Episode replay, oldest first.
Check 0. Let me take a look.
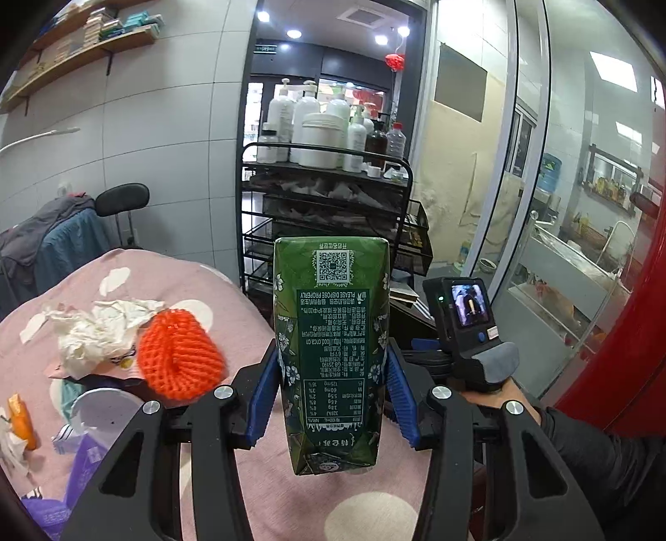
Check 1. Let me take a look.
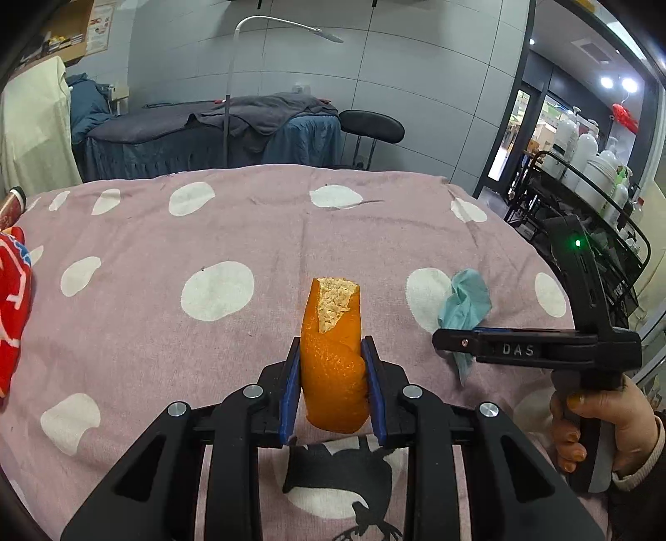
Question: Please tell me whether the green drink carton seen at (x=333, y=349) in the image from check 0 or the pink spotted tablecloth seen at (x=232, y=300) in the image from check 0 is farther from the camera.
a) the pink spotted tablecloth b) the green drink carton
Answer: a

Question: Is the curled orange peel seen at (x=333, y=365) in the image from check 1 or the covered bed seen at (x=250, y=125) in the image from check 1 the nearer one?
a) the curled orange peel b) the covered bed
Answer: a

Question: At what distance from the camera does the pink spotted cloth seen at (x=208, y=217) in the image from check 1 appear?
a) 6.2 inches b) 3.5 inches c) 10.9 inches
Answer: c

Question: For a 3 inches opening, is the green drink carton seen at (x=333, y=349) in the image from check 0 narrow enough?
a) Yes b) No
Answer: a

